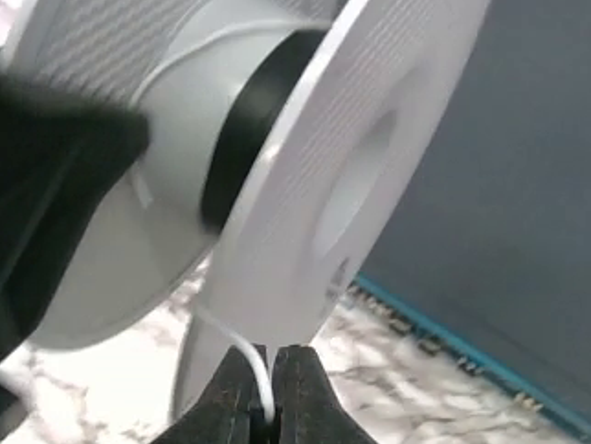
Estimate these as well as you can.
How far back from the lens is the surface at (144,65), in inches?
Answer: 8.3 inches
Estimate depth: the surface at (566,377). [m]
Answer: 0.415 metres
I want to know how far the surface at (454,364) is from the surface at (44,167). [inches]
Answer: 14.1 inches
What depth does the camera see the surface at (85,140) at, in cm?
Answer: 18.1 centimetres
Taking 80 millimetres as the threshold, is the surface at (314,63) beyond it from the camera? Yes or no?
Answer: Yes
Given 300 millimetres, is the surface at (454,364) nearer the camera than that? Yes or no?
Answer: No
